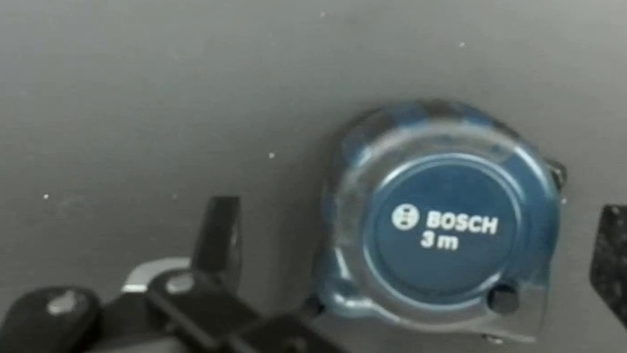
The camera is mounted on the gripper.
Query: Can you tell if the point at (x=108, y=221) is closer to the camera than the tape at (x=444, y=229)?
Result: no
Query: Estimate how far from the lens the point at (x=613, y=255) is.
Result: 15 centimetres
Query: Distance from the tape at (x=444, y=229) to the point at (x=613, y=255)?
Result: 4 centimetres
